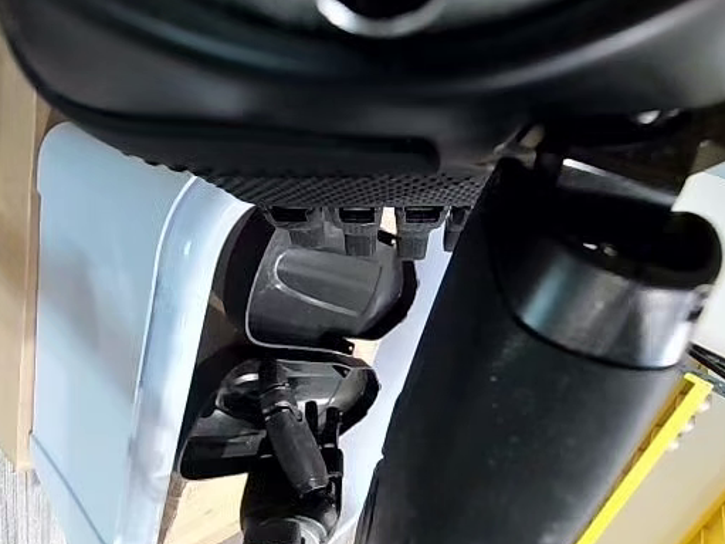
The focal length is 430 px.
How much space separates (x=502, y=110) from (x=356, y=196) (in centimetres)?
4.0

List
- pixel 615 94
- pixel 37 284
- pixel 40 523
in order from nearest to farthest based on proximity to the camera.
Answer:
pixel 615 94, pixel 37 284, pixel 40 523

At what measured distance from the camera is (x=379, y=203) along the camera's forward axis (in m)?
0.09

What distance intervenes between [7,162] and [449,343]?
1.981 ft

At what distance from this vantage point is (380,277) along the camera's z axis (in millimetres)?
529

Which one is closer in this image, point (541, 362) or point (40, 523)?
point (541, 362)

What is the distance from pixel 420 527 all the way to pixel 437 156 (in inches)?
2.66

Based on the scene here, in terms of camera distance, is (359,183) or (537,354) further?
(359,183)

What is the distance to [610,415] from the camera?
57 millimetres

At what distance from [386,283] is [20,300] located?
1.416ft

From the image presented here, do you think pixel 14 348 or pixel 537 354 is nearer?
pixel 537 354

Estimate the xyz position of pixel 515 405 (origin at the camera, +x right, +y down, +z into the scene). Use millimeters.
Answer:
(23, 20, 63)

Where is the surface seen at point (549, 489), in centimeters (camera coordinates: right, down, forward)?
(3.1, 3.5, 6.6)

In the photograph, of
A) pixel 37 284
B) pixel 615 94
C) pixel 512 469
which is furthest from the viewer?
pixel 37 284

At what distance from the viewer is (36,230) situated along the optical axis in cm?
51.6

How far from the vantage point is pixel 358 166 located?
0.225ft

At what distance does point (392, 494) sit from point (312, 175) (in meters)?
0.06

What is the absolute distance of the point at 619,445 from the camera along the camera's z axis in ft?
0.20

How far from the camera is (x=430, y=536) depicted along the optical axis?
79mm

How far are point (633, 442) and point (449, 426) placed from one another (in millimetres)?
28

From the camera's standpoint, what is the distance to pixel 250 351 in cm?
45.1

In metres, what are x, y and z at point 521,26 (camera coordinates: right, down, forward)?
(0.017, -0.027, 0.046)

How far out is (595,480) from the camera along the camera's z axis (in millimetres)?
63
